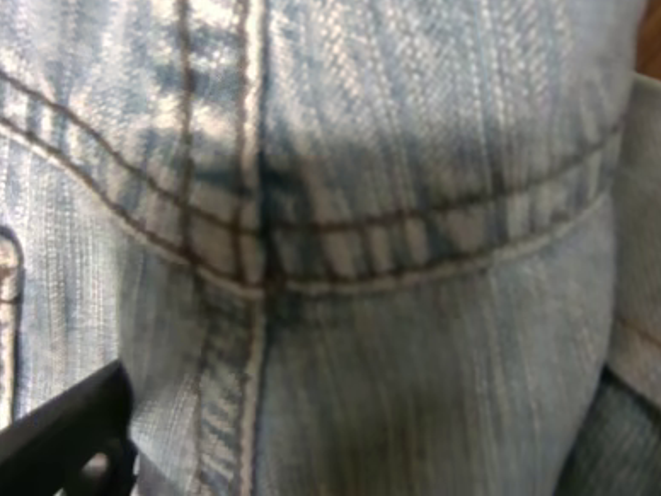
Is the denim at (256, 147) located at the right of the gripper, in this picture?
No.

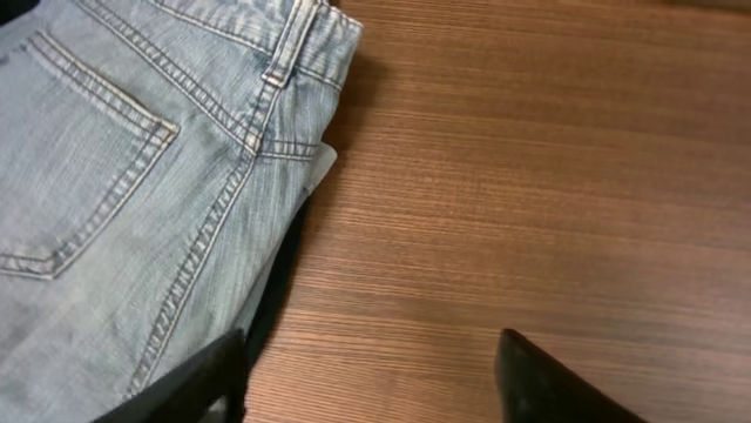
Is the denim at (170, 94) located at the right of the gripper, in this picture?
No.

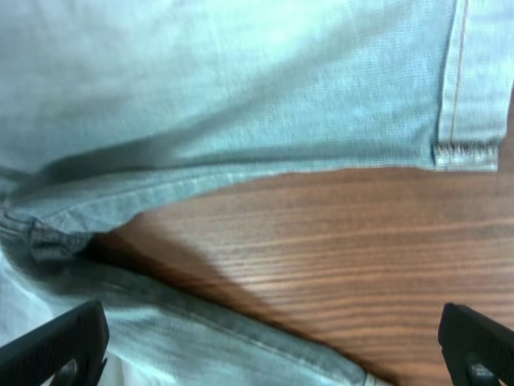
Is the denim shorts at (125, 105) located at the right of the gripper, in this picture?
No.

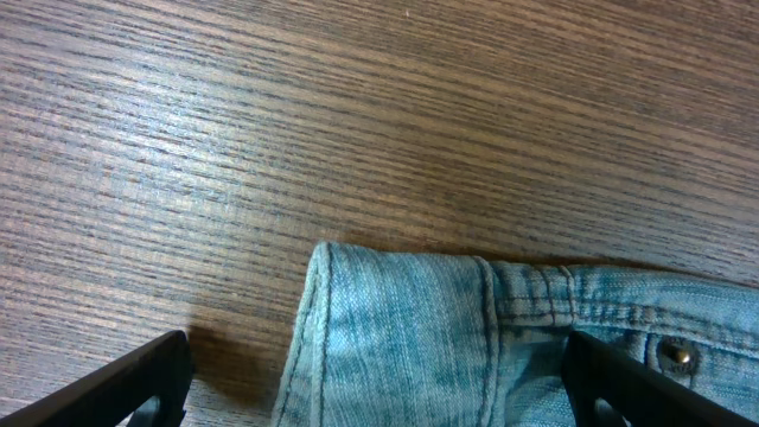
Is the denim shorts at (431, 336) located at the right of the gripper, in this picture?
Yes.

